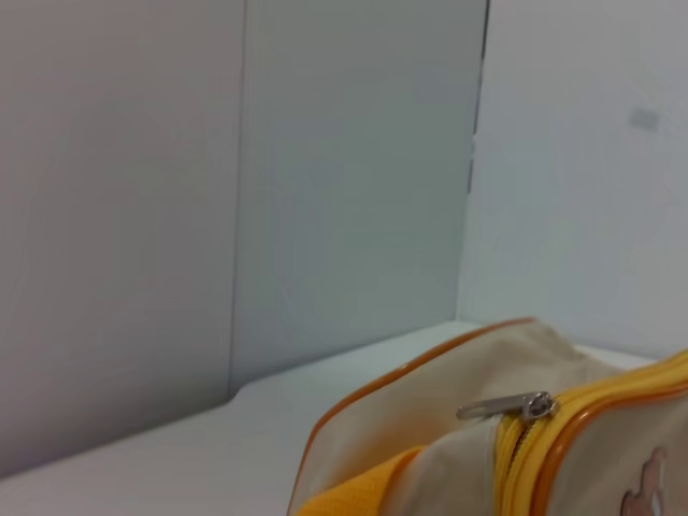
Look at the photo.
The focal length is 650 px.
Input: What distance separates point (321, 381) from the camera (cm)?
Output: 58.9 cm
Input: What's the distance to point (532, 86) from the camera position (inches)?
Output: 32.0 in
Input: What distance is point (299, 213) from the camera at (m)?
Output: 0.600 m
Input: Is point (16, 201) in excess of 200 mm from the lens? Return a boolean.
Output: True
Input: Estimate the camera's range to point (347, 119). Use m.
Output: 0.639 m
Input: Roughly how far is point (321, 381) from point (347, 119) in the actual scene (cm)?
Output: 25.2 cm
